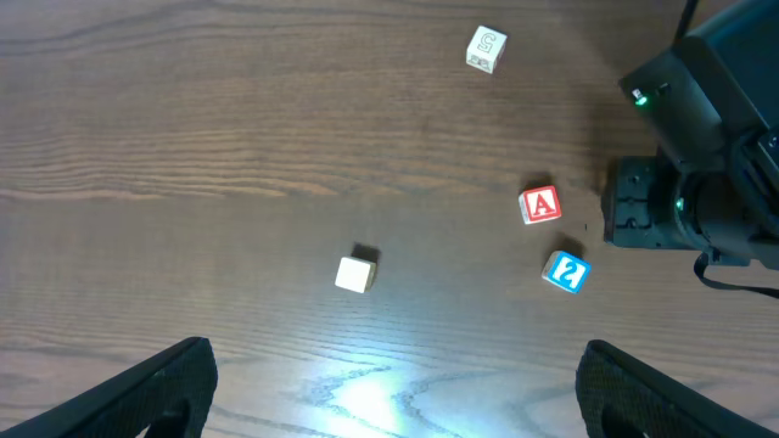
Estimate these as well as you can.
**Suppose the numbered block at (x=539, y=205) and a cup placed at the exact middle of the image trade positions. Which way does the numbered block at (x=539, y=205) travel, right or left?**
left

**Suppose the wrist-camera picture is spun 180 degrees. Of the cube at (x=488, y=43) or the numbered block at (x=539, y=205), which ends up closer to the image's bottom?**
the cube

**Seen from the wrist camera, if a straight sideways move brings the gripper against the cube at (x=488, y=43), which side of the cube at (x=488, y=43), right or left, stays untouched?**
right

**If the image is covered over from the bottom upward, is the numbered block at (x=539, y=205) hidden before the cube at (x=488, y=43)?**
yes

